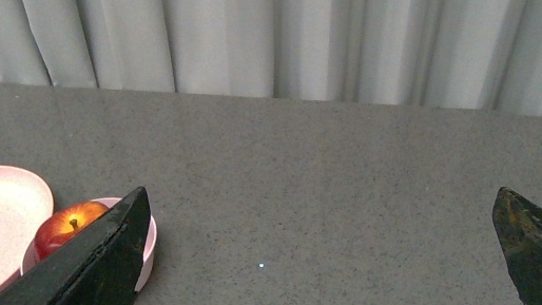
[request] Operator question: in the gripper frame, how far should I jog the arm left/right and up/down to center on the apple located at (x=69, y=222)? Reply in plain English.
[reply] The sideways and vertical offset from the gripper's axis to the apple located at (x=69, y=222) is 19.3 centimeters left and 20.4 centimeters down.
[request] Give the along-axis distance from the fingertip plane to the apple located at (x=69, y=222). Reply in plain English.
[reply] The approach-axis offset between the TCP and the apple located at (x=69, y=222) is 18.8 centimeters.
